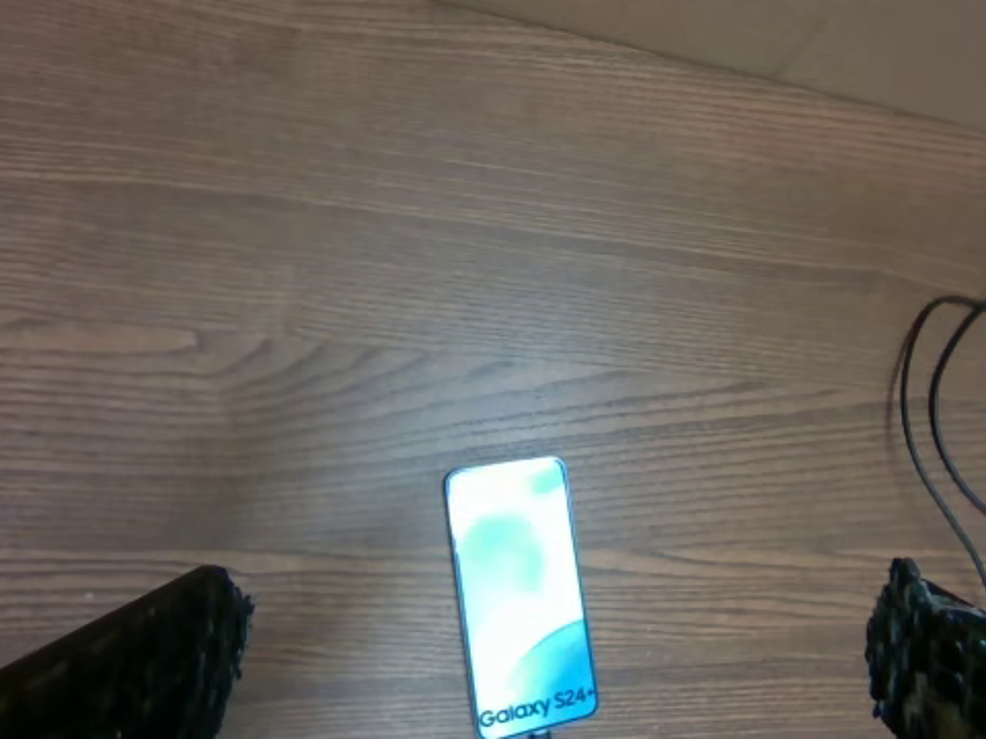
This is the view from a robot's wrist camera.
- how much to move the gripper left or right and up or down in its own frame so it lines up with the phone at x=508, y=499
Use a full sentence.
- The alignment correction needed for the phone at x=508, y=499 in the gripper frame is 3.6 centimetres left and 18.1 centimetres down.
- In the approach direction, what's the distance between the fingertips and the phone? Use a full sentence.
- To be level with the phone, the gripper must still advance 26.5 centimetres.
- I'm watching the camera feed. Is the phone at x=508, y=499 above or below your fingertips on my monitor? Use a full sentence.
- The phone at x=508, y=499 appears above the fingertips in the frame.
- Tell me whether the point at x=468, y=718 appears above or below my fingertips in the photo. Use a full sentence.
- In the photo, the point at x=468, y=718 is below the fingertips.
